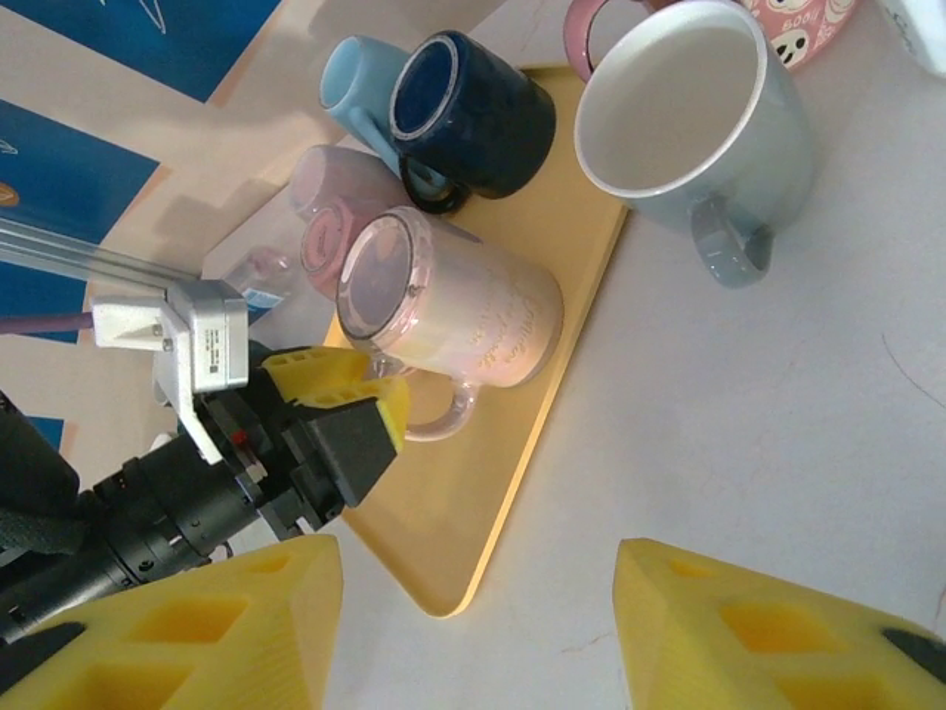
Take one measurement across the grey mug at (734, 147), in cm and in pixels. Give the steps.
Physical size: about 11.6 cm
Edge pixels: (610, 49), (805, 203)
Size in the image = sqrt((805 - 610)^2 + (203 - 49)^2) = 248 px
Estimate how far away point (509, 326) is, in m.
0.336
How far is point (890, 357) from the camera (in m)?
0.243
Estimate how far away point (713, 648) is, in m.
0.060
